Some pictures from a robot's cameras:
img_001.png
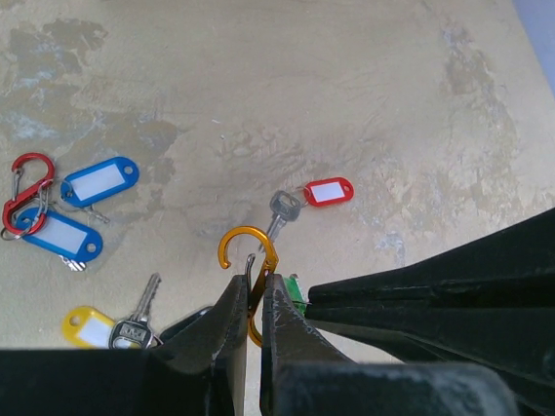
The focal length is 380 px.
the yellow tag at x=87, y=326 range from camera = 9 inches
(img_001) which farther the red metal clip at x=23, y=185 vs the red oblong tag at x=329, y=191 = the red oblong tag
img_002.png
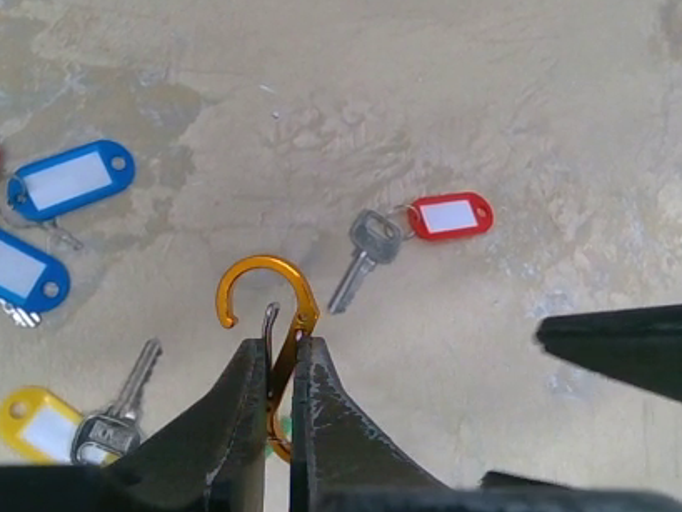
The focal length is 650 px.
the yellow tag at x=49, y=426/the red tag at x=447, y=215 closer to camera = the yellow tag
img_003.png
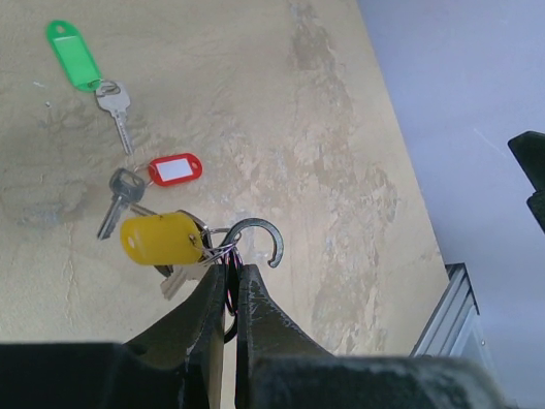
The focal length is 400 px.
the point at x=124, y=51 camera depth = 11 inches
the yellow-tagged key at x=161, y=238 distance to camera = 6 inches
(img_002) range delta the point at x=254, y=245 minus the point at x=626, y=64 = -4 inches
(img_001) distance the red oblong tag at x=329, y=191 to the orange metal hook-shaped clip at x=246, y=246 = 3 inches
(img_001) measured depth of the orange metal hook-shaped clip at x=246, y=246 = 11 inches
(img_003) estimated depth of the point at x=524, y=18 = 19 inches
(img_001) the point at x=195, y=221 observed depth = 11 inches
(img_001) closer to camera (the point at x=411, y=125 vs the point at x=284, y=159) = the point at x=284, y=159
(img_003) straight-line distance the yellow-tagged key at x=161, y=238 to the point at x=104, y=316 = 5 inches
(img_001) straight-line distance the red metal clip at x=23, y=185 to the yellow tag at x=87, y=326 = 4 inches
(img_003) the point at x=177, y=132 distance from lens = 12 inches
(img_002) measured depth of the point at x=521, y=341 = 13 inches
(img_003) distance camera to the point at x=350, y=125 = 20 inches
